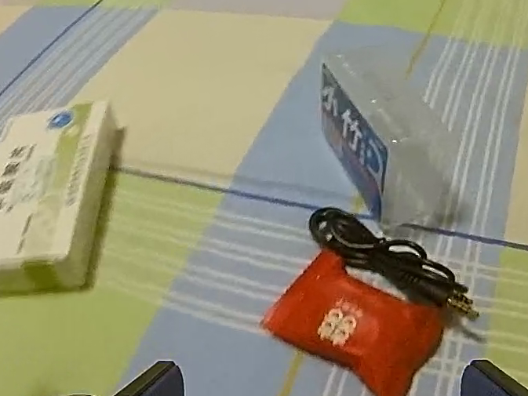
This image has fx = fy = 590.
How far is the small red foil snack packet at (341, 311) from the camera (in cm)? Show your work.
Real size ≈ 6.6 cm
Endpoints: (294, 280), (421, 365)
Apparent size = √((421 − 294)² + (365 − 280)²) = 153 px
Depth = focal length × real size / apparent size = 590 × 6.6 / 153 = 25.5 cm
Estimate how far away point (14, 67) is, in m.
0.417
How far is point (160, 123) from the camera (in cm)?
35.2
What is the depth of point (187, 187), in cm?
31.4
